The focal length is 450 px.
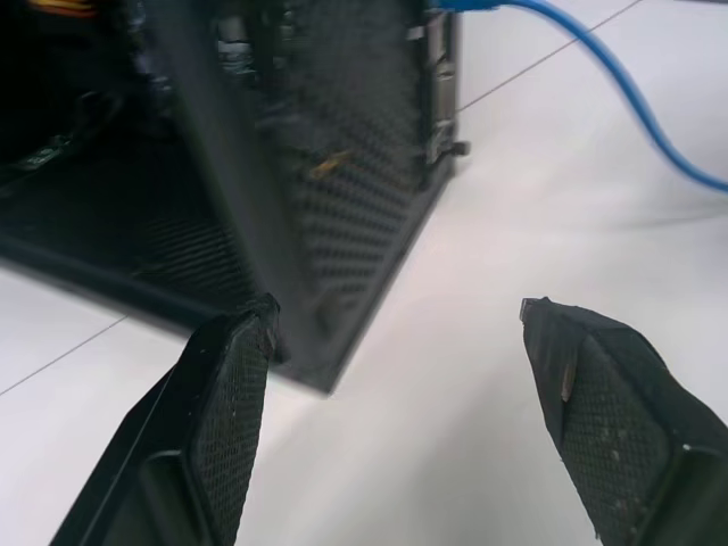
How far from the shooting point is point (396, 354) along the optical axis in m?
0.22

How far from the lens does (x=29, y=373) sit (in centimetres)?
25.5

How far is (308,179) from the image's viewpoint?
15.5 centimetres

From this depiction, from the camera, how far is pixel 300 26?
13.4cm

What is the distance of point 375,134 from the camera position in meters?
0.20

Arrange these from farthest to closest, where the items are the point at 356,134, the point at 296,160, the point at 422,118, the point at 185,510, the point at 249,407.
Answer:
the point at 422,118
the point at 356,134
the point at 296,160
the point at 249,407
the point at 185,510

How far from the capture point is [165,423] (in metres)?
0.06

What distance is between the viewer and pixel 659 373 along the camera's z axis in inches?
2.56

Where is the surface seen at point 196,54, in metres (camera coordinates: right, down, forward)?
(-0.040, -0.053, 0.106)

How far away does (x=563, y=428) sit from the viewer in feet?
0.27

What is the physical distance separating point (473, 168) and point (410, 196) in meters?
0.09

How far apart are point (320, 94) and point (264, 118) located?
3.1 centimetres

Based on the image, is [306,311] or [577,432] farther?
[306,311]

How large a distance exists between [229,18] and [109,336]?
21.8 centimetres

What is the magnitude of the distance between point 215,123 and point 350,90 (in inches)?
2.73

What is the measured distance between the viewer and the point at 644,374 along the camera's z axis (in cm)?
6.5

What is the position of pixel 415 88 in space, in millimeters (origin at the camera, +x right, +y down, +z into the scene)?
(26, -93, 223)

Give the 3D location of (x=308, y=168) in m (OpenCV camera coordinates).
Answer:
(-0.019, -0.036, 0.153)

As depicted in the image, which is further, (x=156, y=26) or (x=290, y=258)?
(x=290, y=258)

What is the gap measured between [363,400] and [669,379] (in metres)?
0.15

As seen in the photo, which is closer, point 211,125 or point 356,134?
point 211,125

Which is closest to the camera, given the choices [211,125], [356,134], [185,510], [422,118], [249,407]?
[185,510]
